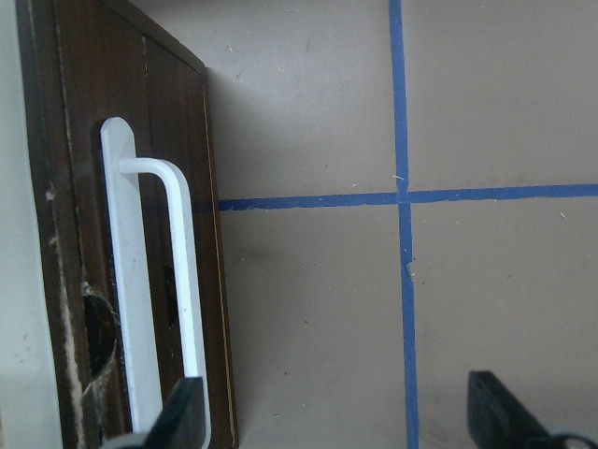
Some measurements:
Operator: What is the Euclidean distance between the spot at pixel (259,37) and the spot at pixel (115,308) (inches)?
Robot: approx 10.1 in
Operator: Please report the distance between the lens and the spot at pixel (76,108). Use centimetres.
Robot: 18.9 cm or so.
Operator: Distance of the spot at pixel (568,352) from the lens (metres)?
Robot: Depth: 0.350 m.
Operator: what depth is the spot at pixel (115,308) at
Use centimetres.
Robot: Depth: 21.1 cm.
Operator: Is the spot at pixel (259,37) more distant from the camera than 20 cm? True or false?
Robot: true
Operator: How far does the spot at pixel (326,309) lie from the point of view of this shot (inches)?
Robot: 14.7 in.
